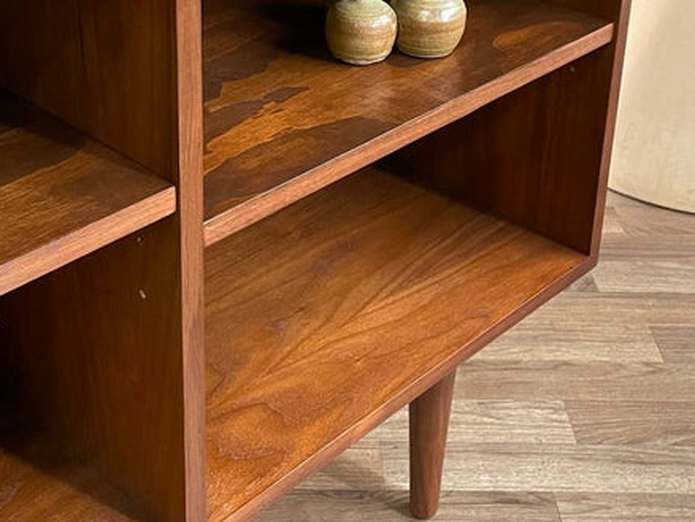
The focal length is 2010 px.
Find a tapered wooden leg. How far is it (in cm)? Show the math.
Pixel: (429, 446)
Edges: (421, 516), (448, 373)
Apparent size = sqrt((448 - 421)^2 + (516 - 373)^2) = 146 px
Actual size ≈ 13.9 cm
Distance = focal length * actual size / apparent size = 2010 * 13.9 / 146 = 191.4 cm
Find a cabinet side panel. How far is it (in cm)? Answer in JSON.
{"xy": [135, 286], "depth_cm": 146.6}
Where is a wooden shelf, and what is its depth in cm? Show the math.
Pixel: (330, 99)
Edges: (207, 95), (610, 29)
Apparent size = sqrt((610 - 207)^2 + (95 - 29)^2) = 408 px
Actual size ≈ 33.3 cm
Distance = focal length * actual size / apparent size = 2010 * 33.3 / 408 = 164.1 cm
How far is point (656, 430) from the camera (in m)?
2.12
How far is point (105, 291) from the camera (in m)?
1.49
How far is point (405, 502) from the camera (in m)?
2.00
